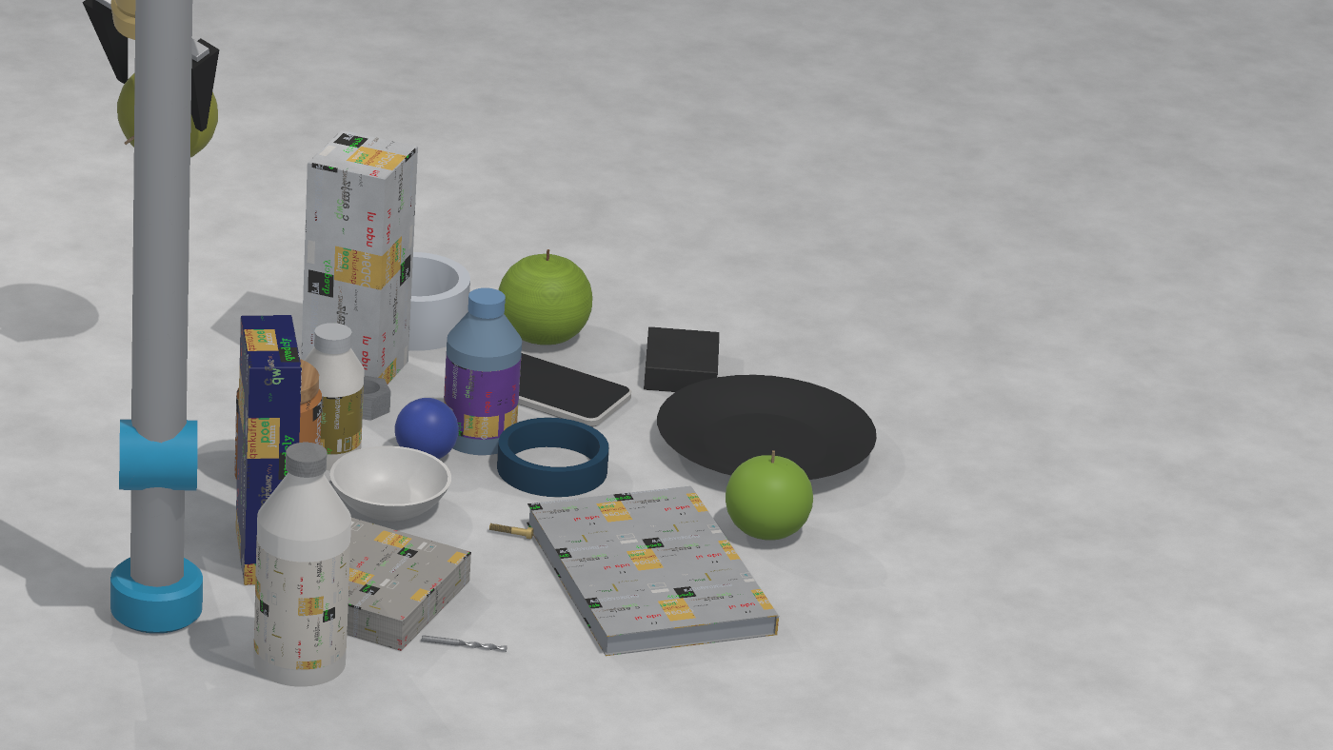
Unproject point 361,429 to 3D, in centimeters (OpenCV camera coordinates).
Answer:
(-25.1, 4.5, 330.4)

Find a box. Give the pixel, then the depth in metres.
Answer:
[264,421], 3.061 metres

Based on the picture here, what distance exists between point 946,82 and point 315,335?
1.037m

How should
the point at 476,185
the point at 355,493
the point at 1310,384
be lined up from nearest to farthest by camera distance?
the point at 355,493
the point at 1310,384
the point at 476,185

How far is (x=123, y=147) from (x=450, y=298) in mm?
490

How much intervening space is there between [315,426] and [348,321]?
175 millimetres

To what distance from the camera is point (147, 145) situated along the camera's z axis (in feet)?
9.591

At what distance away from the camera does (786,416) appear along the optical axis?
11.236 feet

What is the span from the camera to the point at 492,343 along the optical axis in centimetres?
329.6

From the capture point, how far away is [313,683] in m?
3.007

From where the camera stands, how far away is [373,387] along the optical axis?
133.72 inches

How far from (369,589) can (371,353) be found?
36.1cm

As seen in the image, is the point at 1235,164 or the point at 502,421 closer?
the point at 502,421

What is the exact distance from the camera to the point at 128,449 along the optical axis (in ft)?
9.813

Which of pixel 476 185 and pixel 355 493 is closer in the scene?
pixel 355 493

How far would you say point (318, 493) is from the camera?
2952mm

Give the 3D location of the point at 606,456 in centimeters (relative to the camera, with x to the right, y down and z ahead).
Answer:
(-5.0, 6.7, 330.2)

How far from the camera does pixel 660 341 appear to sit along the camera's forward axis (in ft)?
11.453
